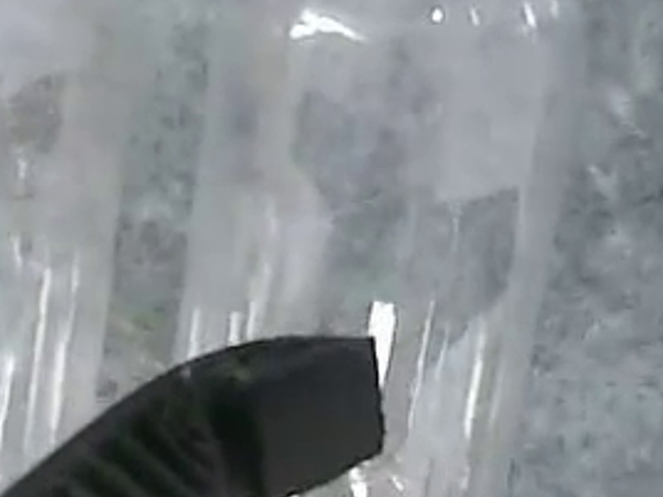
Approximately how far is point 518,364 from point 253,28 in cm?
5.8

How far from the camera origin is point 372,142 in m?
0.142

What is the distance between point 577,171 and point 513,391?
0.032 m

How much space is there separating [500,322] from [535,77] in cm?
3.4

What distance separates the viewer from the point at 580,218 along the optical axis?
146 millimetres

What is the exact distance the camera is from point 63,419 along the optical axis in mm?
156

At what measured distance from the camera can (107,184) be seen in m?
0.146

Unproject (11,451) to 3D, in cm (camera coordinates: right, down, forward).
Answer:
(-4.3, 2.7, 15.8)

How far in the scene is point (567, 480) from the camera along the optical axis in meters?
0.159

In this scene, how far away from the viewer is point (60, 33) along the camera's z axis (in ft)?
0.458

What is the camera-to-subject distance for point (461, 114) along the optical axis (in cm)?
14.1

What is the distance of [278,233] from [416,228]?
0.018 m

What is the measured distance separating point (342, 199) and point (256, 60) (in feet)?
0.069

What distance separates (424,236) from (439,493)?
0.038 m

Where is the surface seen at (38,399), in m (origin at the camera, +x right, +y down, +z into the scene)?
(-0.039, 0.020, 0.156)

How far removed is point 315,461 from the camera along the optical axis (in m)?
0.125

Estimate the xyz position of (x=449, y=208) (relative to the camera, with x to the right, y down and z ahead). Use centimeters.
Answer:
(1.5, -0.5, 14.5)

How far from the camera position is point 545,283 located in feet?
0.488
